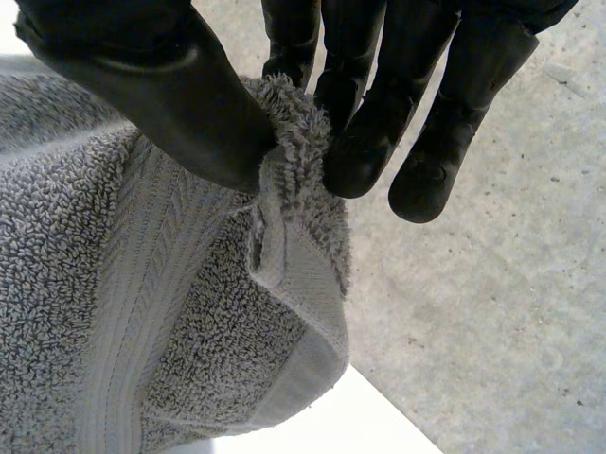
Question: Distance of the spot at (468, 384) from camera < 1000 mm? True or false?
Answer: True.

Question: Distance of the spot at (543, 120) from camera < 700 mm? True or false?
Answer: True.

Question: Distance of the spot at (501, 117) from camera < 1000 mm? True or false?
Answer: True.

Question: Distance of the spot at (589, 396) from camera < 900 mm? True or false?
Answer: True.

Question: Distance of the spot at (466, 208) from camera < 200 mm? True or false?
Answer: False.

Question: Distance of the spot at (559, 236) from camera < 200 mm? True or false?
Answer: False.

